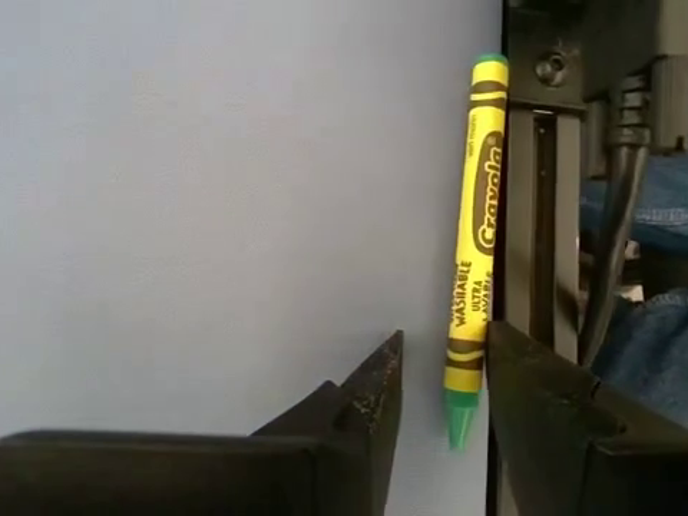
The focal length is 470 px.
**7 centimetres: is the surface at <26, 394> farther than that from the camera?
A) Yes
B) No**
A

